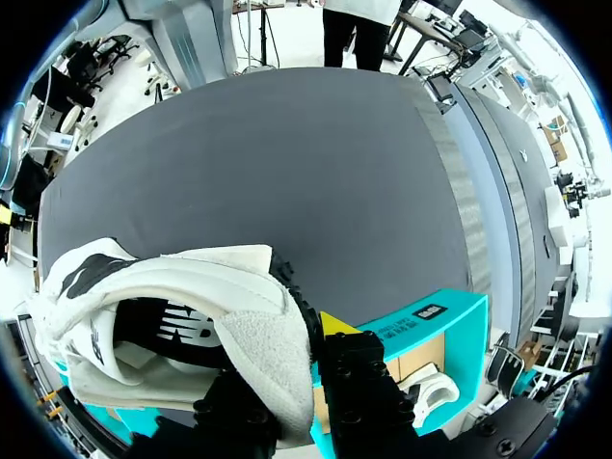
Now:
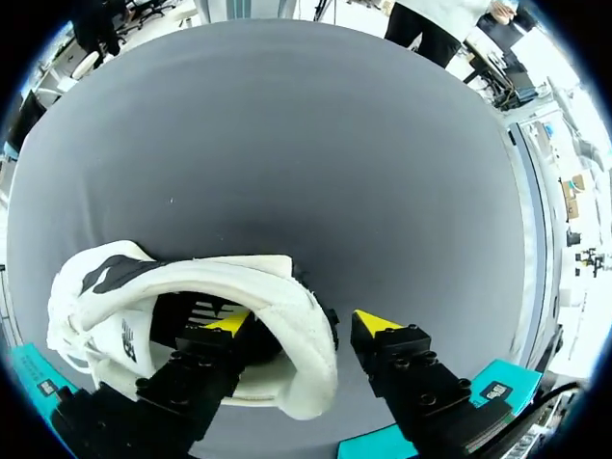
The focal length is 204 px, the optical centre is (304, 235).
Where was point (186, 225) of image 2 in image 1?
[186, 218]
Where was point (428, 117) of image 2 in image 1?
[312, 121]
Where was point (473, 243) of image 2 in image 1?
[359, 194]
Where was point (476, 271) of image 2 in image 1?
[368, 213]
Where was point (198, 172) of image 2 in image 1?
[187, 194]
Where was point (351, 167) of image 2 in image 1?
[255, 173]
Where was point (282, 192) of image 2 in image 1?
[224, 194]
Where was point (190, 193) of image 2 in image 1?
[185, 204]
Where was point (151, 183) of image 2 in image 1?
[166, 204]
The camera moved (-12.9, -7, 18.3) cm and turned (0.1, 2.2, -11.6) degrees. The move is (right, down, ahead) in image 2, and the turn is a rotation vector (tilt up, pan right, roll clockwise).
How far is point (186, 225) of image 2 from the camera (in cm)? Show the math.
In image 1: (186, 218)
Lens distortion: too large to triangulate
Estimated depth ≈ 15.7 cm
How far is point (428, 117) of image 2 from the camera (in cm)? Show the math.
In image 1: (312, 121)
Lens distortion: too large to triangulate
Estimated depth ≈ 22.2 cm
